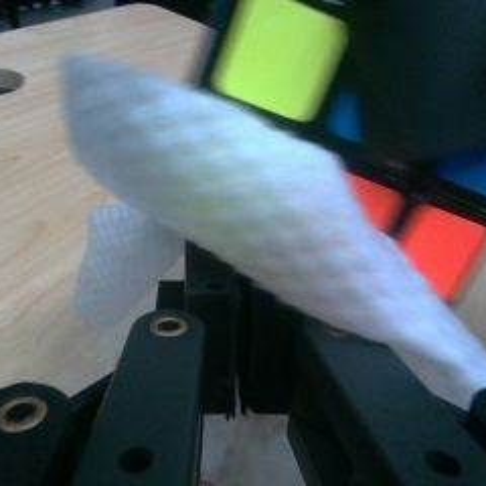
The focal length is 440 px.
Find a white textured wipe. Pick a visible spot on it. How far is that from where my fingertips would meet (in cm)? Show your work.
Where the fingertips would meet: pixel (226, 268), depth ≈ 11.2 cm
White textured wipe: pixel (327, 254), depth ≈ 7.7 cm
Forward = object depth - fingertip depth = 7.7 - 11.2 = -3.5 cm
Right of the fingertips ≈ 1.4 cm
Down from the fingertips ≈ -0.5 cm
Total distance = sqrt(forward^2 + right^2 + down^2) = sqrt((-3.5)^2 + 1.4^2 + (-0.5)^2) = 3.8 cm
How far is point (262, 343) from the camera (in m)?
0.08
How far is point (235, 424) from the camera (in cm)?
16.9
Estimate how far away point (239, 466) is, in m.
0.16
